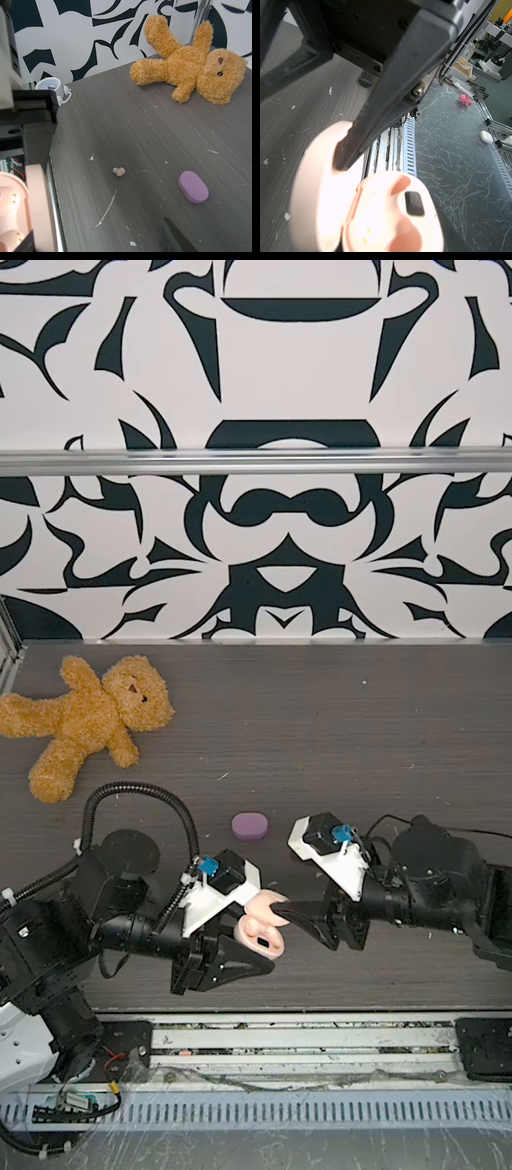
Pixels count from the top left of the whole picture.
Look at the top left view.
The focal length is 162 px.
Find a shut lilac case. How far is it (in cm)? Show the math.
Position in the image: (193, 187)
Edge pixels: (184, 194), (202, 180)
Apparent size = √((202 − 184)² + (194 − 180)²) = 23 px
Real size ≈ 4.6 cm
Distance = focal length × real size ÷ apparent size = 162 × 4.6 ÷ 23 = 32.4 cm
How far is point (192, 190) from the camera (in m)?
0.315
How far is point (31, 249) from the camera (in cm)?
7.0
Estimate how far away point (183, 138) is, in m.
0.419
